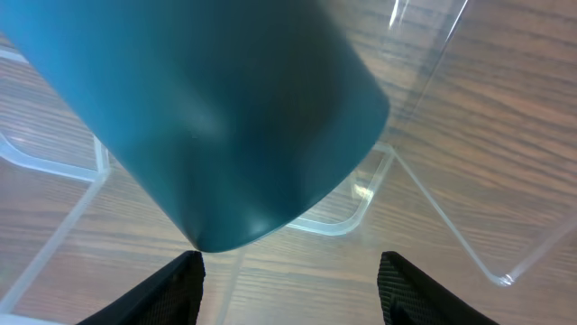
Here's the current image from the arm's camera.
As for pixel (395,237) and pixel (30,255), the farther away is pixel (30,255).
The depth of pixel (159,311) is 3 inches.
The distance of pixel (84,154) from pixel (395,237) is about 9 inches.
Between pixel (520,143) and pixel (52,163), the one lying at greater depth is pixel (52,163).
